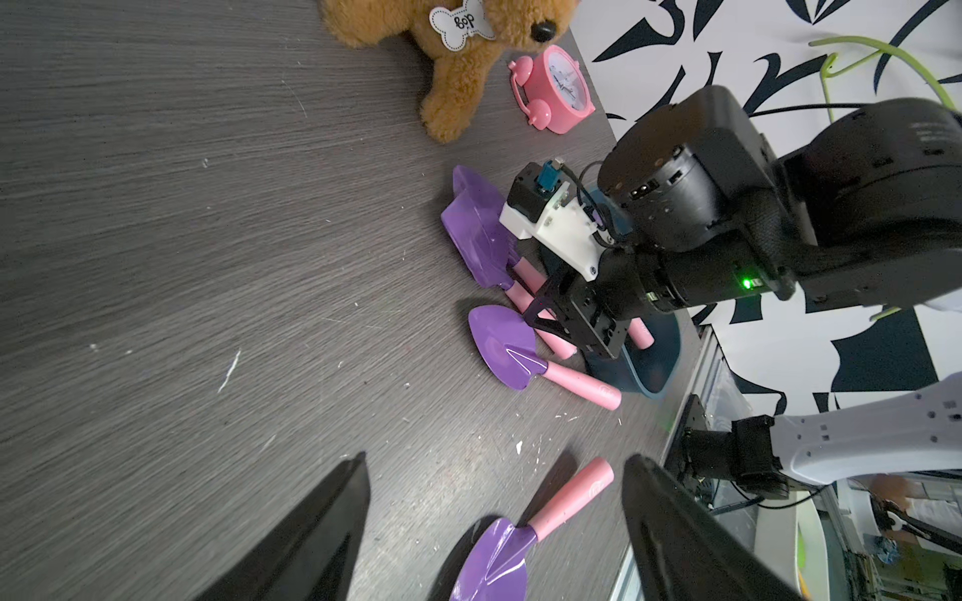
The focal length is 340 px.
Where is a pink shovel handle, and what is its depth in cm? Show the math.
Pixel: (596, 477)
Edges: (534, 530), (609, 464)
Span in pixels = sqrt((609 - 534)**2 + (530 - 464)**2) = 100 px
Real span ~ 9.7 cm
Depth = focal length * real span / span in pixels = 340 * 9.7 / 100 = 33.0 cm
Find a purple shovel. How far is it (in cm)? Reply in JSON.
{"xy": [492, 579], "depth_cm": 26.9}
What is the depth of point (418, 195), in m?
0.315
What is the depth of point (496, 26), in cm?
24.9
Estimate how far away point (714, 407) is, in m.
0.633
